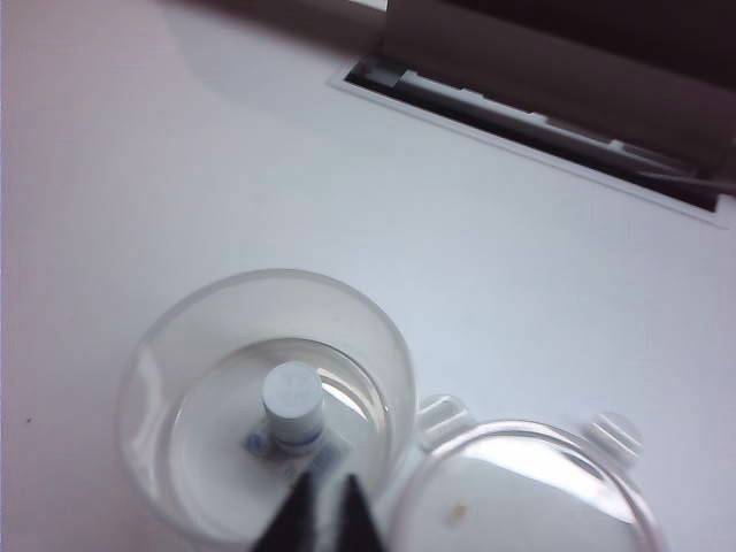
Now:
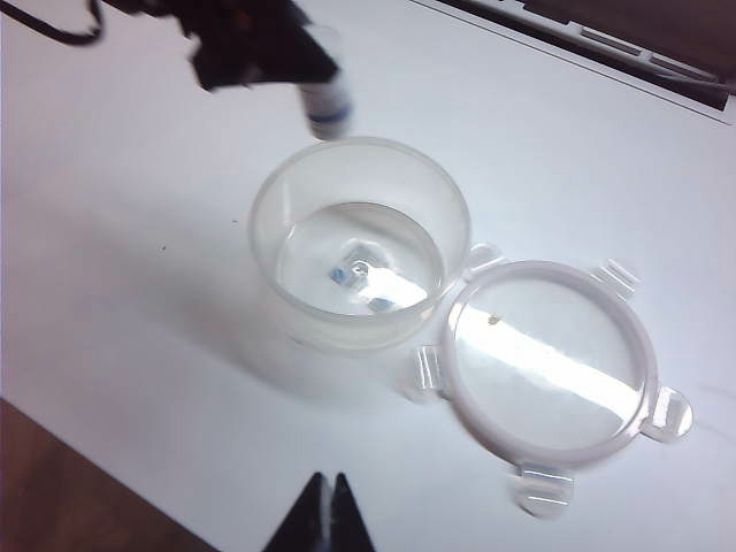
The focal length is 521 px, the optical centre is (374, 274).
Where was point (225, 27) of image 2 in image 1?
moved
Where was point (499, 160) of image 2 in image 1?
[460, 279]
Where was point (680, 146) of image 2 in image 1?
[671, 258]
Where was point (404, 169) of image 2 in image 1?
[338, 304]
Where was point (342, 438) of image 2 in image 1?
out of view
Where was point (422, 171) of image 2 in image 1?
[360, 310]
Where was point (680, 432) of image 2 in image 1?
out of view
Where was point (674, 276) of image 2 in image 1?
[684, 432]
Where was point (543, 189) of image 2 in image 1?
[514, 315]
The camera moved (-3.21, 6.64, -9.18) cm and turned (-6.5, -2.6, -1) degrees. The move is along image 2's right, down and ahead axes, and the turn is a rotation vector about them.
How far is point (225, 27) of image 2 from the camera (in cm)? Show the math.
Match in image 1: it moved, so can't triangulate
Estimated depth ~ 23.2 cm
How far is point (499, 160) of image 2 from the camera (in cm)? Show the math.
Match in image 1: (460, 279)
Lens distortion: small
Without the rotation = (460, 279) rotated by (6.5, 2.6, 1) degrees = (485, 221)
Shift in y = 221 - 160 = 61 px
Pixels from centre = 221 - 274 = -53 px
Depth = (focal length * move down - pixels from centre * move ahead) / shift = (521 * 6.64 - (-53) * (-9.18)) / 61 = (3459.44 - 486.54) / 61 = 2972.9 / 61 = 48.7 cm
